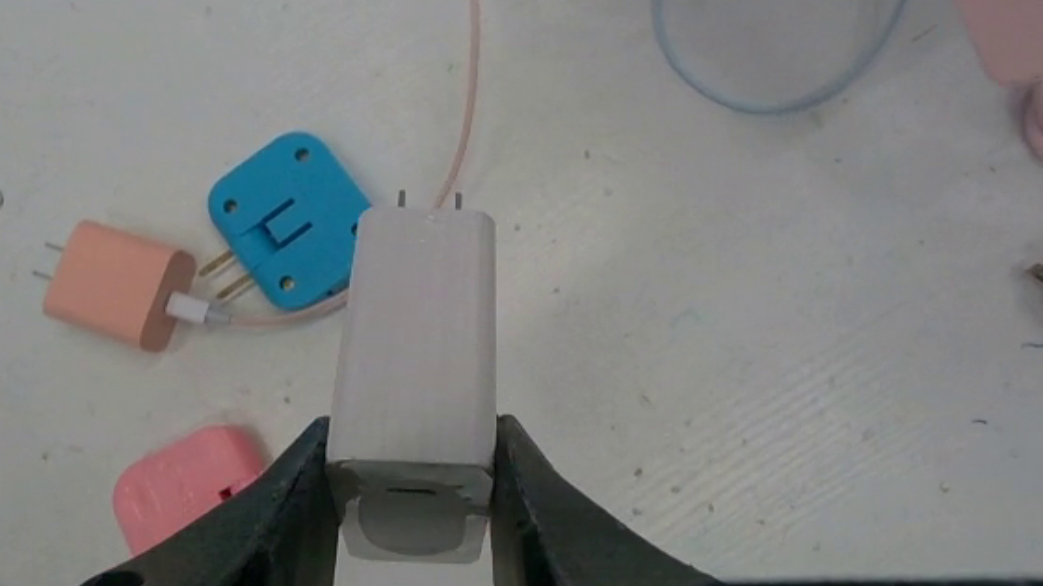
Q1. Pulled directly away from the camera, would the pink charger at (177, 484) lead the way ahead of the white plug block at (413, 434)?
A1. yes

Q2. If the true camera distance of the pink charger at (177, 484) were mistakenly recorded as the distance of the white plug block at (413, 434), would the recorded value for the white plug block at (413, 434) be too high or too low?
A2. too high

Q3. If I'm looking into the lens and want the white plug block at (413, 434) moved next to the pink charger at (177, 484), do I move it to my left or right?
A3. right

Q4. If someone pokes the left side of the pink charger at (177, 484) from the camera's perspective, does it slide closer or farther with respect to the white plug block at (413, 434)?
A4. closer

